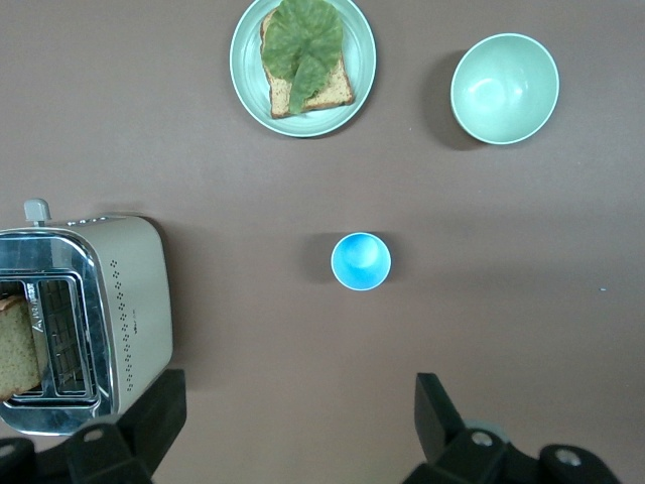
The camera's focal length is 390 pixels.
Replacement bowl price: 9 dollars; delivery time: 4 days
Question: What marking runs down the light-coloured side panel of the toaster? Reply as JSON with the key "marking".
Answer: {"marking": "small dark dots"}

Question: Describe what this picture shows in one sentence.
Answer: A robot gripper's dark fingers reach over a greyish-brown surface holding a toaster with bread in it, a plate with leaf-topped bread, a pale green bowl and a small blue cup.

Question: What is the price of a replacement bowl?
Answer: 9 dollars

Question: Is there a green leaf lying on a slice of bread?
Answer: Yes, a green leaf is lying on a slice of bread.

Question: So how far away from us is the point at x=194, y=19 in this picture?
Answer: 54.6 cm

